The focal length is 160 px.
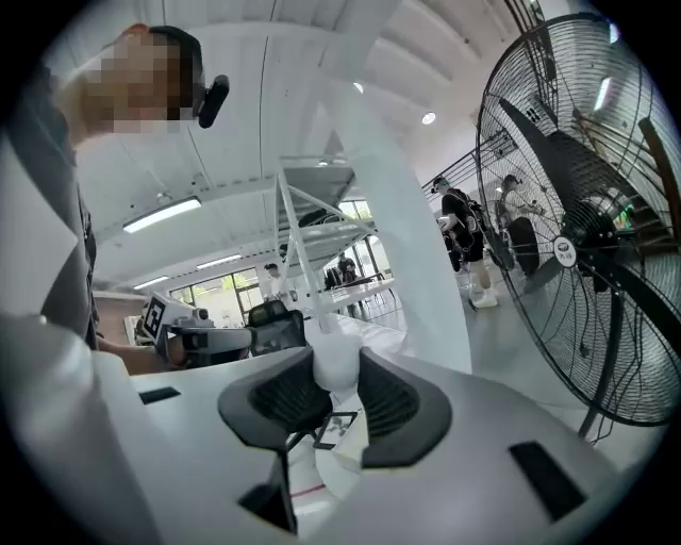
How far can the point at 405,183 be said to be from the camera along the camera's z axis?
76.6 centimetres

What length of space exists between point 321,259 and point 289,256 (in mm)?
714

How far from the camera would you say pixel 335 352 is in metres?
0.100

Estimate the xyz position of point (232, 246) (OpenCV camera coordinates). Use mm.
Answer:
(-2666, -565, 3511)

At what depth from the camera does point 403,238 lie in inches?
29.82

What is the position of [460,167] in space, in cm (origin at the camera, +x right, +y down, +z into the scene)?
(393.1, -334.7, 403.7)

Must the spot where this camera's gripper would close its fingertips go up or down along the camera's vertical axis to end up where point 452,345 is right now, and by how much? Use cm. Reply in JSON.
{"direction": "down", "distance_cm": 35.0}

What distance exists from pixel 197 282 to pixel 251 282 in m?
1.998

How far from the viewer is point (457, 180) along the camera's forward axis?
435.1 centimetres

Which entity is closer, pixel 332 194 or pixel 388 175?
pixel 388 175

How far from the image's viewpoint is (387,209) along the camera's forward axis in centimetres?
78.7

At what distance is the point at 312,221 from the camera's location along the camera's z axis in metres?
1.098

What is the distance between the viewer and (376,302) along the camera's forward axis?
161.20 inches

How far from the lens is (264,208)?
2.854 meters

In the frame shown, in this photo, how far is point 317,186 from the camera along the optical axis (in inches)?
45.75

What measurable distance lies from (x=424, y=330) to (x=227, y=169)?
266.1cm

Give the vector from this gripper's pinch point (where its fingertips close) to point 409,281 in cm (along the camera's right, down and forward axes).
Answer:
(35.8, 1.0, 67.8)

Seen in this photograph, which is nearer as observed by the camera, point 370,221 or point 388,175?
point 388,175

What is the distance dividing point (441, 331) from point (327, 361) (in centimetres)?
81.1

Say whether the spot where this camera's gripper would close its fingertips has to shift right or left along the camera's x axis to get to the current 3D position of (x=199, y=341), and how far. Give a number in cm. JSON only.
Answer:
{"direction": "left", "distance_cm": 17.5}

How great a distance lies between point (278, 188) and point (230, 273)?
514.6cm

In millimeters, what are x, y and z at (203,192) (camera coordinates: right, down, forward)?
(-1976, -1115, 1771)

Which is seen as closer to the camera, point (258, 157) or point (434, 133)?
point (258, 157)

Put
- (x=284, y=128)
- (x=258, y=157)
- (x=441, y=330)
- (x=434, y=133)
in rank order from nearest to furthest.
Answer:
(x=441, y=330) < (x=284, y=128) < (x=258, y=157) < (x=434, y=133)

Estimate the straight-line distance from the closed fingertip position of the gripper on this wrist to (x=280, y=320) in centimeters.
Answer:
130.7

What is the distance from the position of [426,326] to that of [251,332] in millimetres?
817

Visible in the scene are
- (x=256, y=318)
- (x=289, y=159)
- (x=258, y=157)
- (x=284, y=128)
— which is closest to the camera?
(x=289, y=159)
